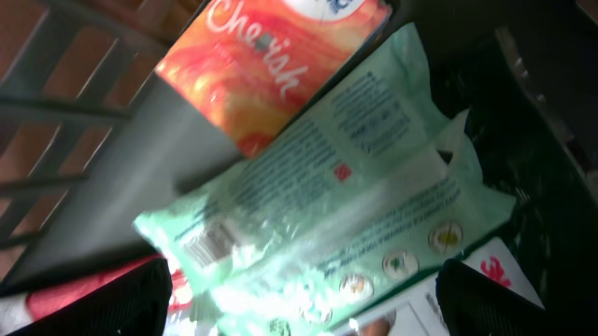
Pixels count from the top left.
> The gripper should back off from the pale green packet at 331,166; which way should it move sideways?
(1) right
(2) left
2
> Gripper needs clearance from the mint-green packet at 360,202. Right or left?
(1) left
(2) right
1
